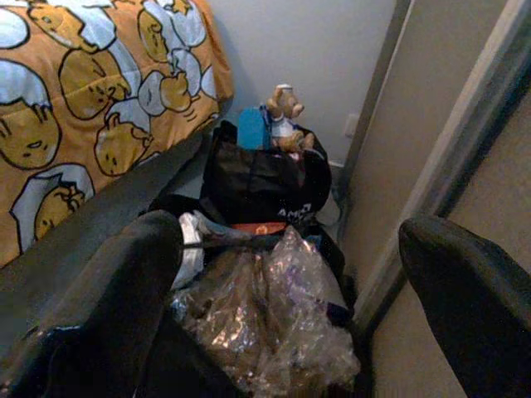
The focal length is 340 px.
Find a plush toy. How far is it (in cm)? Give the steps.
Position in the image: (284, 108)
Edge pixels: (279, 84), (296, 152)
Apparent span = √((296 - 279)² + (152 - 84)²) = 70 px
Physical span ≈ 19.8 cm
Depth = focal length · physical span / apparent span = 340 · 19.8 / 70 = 96.2 cm
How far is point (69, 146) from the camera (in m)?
0.644
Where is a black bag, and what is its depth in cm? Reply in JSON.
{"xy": [250, 186], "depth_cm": 88.0}
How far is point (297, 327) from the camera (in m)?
0.506
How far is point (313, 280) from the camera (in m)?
0.522
